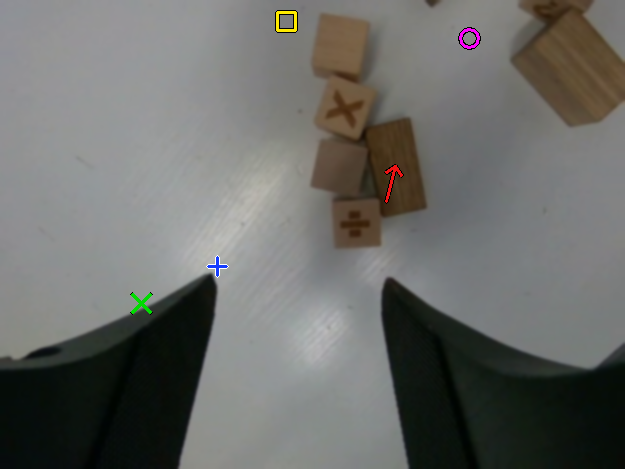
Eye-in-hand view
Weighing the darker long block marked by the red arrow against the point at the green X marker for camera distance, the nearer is the darker long block marked by the red arrow.
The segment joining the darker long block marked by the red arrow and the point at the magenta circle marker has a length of 94 mm.
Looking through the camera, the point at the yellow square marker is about 249 mm away.
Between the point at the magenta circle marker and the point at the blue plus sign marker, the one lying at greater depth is the point at the blue plus sign marker.
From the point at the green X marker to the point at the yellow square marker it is 229 mm.
